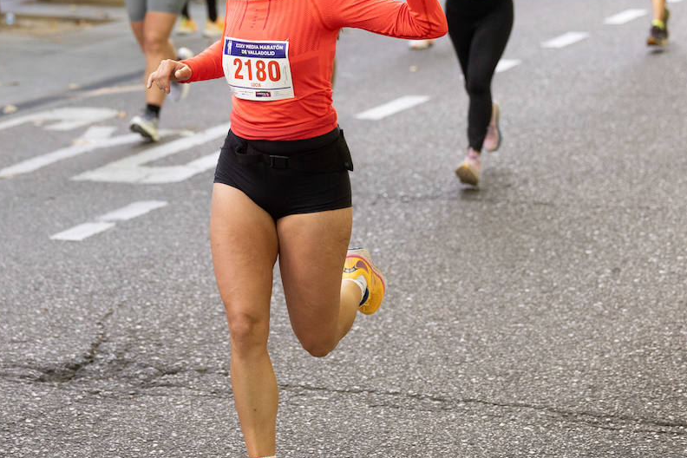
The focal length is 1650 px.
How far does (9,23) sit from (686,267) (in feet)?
29.0

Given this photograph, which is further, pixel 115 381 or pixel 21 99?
pixel 21 99

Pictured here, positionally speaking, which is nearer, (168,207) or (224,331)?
(224,331)

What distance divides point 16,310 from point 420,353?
1628mm

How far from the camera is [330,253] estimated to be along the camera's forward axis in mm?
4572

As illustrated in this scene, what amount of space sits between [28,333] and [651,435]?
7.69ft

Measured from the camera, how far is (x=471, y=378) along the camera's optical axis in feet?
18.6

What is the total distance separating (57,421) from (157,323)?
43.0 inches

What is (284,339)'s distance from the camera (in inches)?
240

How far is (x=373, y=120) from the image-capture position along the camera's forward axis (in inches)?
413

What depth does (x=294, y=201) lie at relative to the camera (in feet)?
14.9

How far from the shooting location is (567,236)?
7.64m

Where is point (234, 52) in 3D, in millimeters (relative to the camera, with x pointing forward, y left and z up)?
(4600, 305, 495)

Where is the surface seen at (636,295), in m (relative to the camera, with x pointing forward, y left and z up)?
(6.70, -1.18, -0.27)

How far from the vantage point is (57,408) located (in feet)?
17.5

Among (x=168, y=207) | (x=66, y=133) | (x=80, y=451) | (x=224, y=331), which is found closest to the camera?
(x=80, y=451)

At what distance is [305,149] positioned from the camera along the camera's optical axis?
455cm

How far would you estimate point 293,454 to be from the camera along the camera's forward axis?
497 centimetres

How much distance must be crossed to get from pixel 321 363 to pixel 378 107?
5237 mm

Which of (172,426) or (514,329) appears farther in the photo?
(514,329)

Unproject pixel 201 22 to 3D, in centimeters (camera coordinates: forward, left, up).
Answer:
(1456, 126, 184)

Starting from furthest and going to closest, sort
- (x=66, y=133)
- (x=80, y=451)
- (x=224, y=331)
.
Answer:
(x=66, y=133) → (x=224, y=331) → (x=80, y=451)

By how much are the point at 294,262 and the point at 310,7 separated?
2.33 ft
